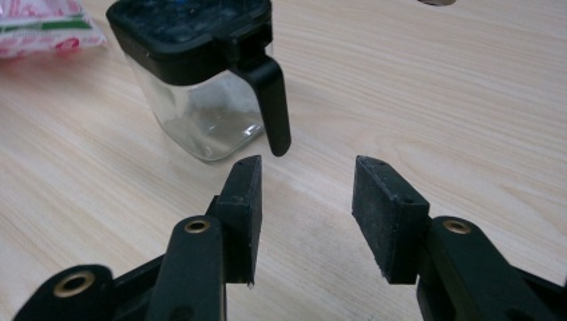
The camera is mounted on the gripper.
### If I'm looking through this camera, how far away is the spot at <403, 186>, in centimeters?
The camera is 8 cm from the spot at <403, 186>.

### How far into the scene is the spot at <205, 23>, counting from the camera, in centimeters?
The spot at <205, 23> sits about 13 cm away.

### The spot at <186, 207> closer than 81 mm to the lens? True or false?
False

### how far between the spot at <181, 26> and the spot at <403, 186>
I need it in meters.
Looks like 0.12 m.

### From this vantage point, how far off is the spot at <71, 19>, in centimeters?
The depth is 25 cm.

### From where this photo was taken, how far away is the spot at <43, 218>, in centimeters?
18 cm from the camera.

